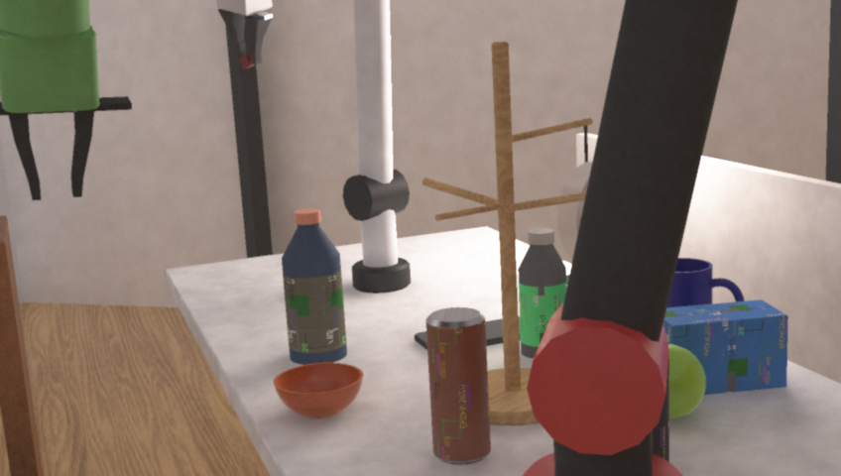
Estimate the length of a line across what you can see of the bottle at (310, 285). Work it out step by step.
Real size ~ 6.7 cm
Opposite edges: (283, 288), (342, 283)
Apparent size = sqrt((342 - 283)**2 + (288 - 283)**2) = 59 px
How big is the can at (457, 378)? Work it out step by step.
Real size ~ 14.0 cm
Opposite edges: (455, 307), (461, 464)
Apparent size = sqrt((461 - 455)**2 + (464 - 307)**2) = 157 px
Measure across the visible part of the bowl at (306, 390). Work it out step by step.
Real size ~ 8.2 cm
Opposite edges: (276, 390), (358, 390)
Apparent size = 358 - 276 = 82 px
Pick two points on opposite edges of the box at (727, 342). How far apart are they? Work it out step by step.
Real size ~ 9.3 cm
Opposite edges: (724, 302), (732, 391)
Apparent size = sqrt((732 - 724)**2 + (391 - 302)**2) = 89 px
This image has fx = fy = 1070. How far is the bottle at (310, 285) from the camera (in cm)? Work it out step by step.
Depth = focal length * real size / apparent size = 1070 * 6.7 / 59 = 121.5 cm
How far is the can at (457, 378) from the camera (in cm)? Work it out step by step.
Depth = focal length * real size / apparent size = 1070 * 14.0 / 157 = 95.4 cm
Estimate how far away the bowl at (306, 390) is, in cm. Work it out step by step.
Depth = focal length * real size / apparent size = 1070 * 8.2 / 82 = 107.0 cm
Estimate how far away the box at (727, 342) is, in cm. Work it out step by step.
Depth = focal length * real size / apparent size = 1070 * 9.3 / 89 = 111.8 cm
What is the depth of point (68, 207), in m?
4.57
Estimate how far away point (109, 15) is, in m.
4.31
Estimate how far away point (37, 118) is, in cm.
451.7
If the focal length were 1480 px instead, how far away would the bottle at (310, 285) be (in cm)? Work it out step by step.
Depth = focal length * real size / apparent size = 1480 * 6.7 / 59 = 168.1 cm
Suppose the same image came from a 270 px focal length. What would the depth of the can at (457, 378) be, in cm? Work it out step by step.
Depth = focal length * real size / apparent size = 270 * 14.0 / 157 = 24.1 cm
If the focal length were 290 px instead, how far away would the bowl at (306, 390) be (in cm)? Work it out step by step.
Depth = focal length * real size / apparent size = 290 * 8.2 / 82 = 29.0 cm
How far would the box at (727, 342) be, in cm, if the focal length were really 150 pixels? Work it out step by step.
Depth = focal length * real size / apparent size = 150 * 9.3 / 89 = 15.7 cm
